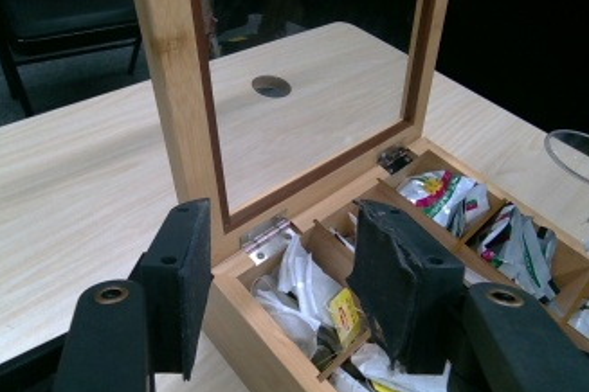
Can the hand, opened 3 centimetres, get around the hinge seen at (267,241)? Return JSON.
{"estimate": true}

